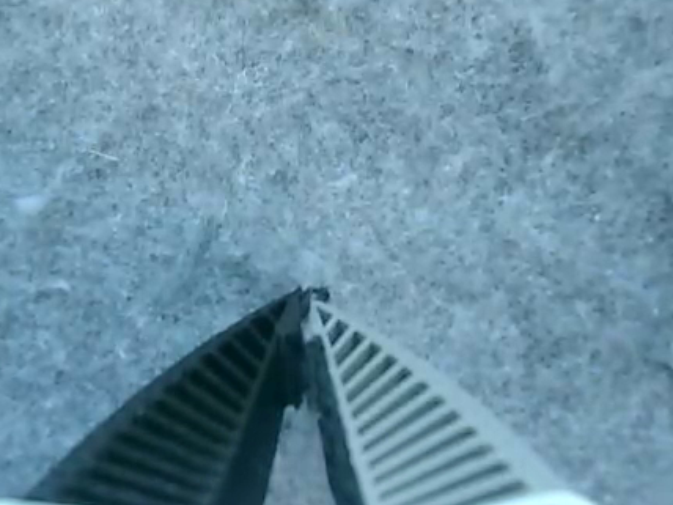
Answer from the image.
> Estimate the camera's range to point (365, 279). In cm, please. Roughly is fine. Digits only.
13
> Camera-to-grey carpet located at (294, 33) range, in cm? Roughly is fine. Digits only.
14
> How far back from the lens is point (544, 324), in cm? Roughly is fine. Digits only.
13
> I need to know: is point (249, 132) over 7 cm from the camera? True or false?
true
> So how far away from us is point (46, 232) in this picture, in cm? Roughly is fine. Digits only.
14
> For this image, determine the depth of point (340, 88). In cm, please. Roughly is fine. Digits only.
14
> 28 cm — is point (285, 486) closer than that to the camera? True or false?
true
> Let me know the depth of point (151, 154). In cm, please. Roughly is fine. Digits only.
14
